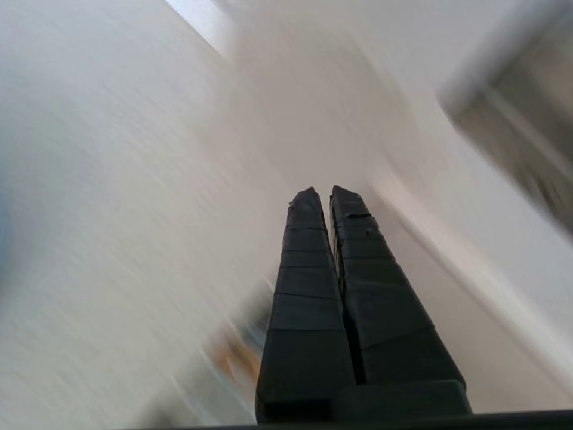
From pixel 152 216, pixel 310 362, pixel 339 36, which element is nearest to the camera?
pixel 310 362

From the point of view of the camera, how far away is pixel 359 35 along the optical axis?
36.4 centimetres

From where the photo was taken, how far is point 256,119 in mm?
298

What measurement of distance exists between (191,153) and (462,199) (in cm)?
23.2

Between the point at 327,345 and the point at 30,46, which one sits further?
the point at 30,46

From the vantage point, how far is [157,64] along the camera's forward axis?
11.39 inches

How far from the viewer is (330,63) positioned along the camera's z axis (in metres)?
0.34

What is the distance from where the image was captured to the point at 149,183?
25.6 centimetres

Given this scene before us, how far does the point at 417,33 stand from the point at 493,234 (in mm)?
215

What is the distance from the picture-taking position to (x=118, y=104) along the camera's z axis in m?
0.27

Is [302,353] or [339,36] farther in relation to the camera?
[339,36]

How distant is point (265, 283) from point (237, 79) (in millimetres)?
161

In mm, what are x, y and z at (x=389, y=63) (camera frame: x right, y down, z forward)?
(97, -143, 364)

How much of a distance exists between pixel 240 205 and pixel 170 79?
4.28 inches

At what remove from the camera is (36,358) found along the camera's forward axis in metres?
0.23

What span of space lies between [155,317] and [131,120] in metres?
0.13

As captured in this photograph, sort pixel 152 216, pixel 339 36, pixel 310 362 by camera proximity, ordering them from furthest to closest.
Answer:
pixel 339 36, pixel 152 216, pixel 310 362

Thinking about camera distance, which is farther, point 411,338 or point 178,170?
point 178,170

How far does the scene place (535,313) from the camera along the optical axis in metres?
0.32

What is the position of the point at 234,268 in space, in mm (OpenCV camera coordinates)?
(-33, 34, 252)

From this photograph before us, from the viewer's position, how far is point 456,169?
34.7cm

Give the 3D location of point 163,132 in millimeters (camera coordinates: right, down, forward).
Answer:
(-85, -57, 272)
